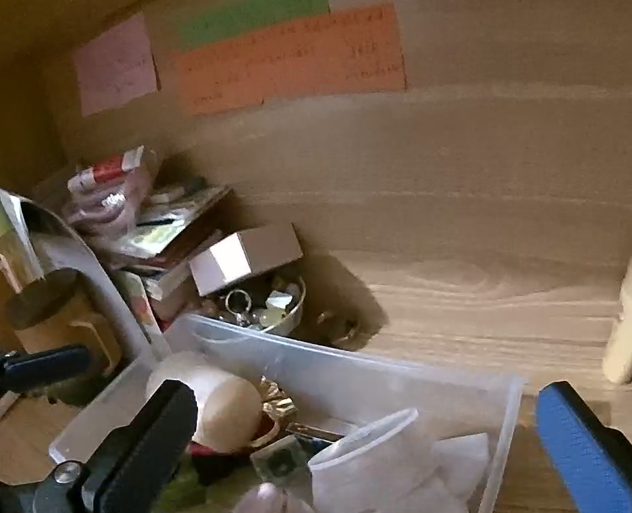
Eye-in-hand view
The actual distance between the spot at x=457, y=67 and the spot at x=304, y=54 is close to 11 cm.
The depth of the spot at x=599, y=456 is 6 cm.
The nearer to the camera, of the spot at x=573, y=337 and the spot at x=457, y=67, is the spot at x=457, y=67.
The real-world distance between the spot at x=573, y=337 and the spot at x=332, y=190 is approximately 24 cm.
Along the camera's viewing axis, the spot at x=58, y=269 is 37 cm out.
